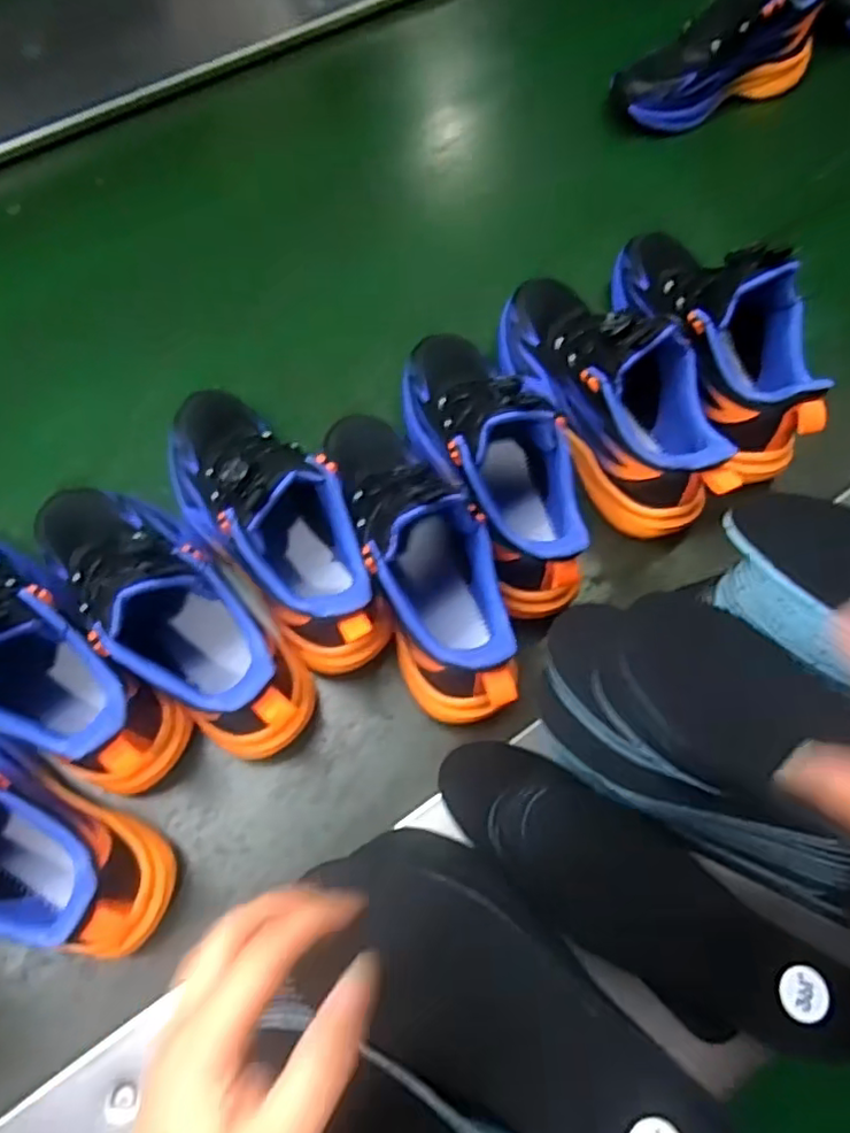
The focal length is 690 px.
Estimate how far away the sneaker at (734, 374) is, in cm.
58.0
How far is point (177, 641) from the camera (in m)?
0.41
